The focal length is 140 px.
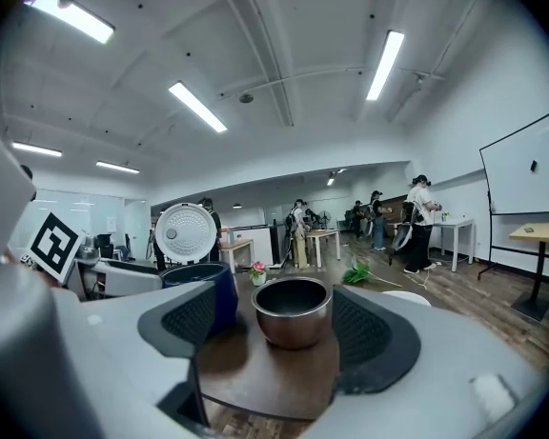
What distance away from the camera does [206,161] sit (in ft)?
11.965

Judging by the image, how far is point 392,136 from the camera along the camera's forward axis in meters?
2.450

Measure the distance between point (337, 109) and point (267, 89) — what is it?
1.599 m

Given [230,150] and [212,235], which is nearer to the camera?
[212,235]

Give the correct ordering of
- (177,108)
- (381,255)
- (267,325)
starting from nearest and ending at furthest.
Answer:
(267,325) → (177,108) → (381,255)

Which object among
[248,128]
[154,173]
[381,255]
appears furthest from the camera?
[154,173]

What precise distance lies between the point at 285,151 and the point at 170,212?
3065 millimetres

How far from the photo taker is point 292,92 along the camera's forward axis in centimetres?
206.7

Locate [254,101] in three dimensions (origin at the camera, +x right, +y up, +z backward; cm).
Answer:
(-38.4, 236.9, -237.5)

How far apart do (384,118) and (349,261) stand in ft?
11.381

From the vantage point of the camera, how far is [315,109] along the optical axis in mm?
2586

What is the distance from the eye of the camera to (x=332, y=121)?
9.219ft

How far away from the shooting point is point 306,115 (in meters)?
2.810

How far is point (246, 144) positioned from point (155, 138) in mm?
2565

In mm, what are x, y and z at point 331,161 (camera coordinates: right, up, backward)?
(1225, 1248, -2858)

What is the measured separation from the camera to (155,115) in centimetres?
221.1

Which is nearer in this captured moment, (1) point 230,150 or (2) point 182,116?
(2) point 182,116

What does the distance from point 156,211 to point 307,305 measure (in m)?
6.749

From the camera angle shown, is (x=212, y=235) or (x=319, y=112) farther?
(x=319, y=112)

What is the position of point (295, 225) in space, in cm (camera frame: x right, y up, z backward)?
(46.0, -12.3, -305.9)

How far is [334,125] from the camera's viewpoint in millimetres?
2805

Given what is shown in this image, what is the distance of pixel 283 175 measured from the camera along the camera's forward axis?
3.129 m

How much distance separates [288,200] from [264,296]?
513.1 cm
